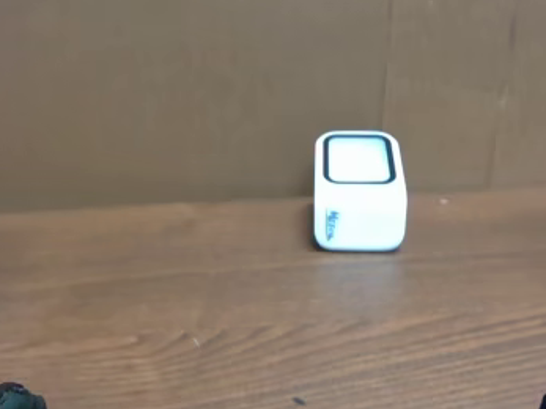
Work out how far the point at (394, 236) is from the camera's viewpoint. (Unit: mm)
Approximately 499 mm

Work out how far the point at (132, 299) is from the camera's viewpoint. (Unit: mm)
Approximately 448 mm

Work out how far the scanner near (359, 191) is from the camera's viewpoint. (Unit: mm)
Approximately 496 mm

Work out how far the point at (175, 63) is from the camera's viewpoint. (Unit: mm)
Approximately 584 mm

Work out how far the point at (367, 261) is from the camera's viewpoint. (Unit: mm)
Approximately 492 mm

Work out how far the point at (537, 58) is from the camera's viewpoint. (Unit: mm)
Approximately 594 mm

